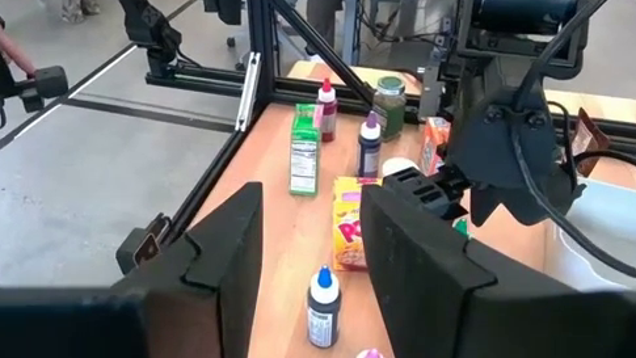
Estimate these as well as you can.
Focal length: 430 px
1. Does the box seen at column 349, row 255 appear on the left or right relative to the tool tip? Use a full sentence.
In the photo, the box seen at column 349, row 255 is found to the right of the gripper.
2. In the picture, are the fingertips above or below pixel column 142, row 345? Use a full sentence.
In the picture, the fingertips are above pixel column 142, row 345.
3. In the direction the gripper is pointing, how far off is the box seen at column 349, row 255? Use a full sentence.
The approach depth from the fingertips to the box seen at column 349, row 255 is about 33.6 centimetres.
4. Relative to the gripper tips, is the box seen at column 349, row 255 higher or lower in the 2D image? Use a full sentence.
The box seen at column 349, row 255 is lower in the 2D image.
